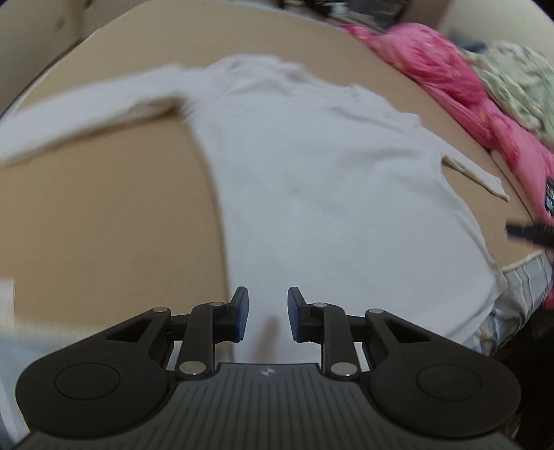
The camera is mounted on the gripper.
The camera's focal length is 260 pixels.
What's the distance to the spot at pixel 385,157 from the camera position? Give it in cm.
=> About 35.5 centimeters
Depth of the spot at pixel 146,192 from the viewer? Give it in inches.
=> About 8.5 inches
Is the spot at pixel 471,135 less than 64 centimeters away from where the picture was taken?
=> No
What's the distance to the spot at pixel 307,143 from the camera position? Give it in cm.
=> About 31.3 centimeters
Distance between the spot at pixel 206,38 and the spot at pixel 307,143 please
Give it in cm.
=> About 44.3 centimeters
